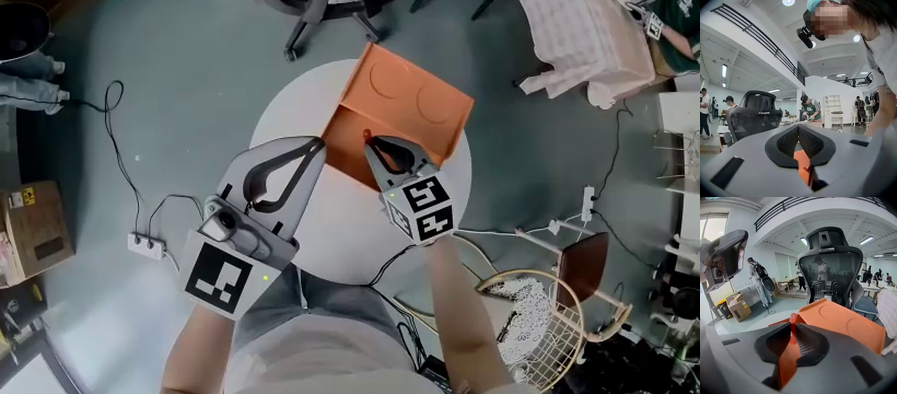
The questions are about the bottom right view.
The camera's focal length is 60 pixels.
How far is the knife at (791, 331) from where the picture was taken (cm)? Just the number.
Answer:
10.3
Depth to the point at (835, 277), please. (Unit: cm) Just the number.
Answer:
42.9
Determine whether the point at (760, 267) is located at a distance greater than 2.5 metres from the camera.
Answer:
No.
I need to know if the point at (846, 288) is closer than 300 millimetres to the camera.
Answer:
No.
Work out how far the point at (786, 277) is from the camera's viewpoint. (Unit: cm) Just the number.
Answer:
360.2
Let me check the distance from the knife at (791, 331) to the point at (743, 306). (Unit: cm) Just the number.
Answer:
170.2
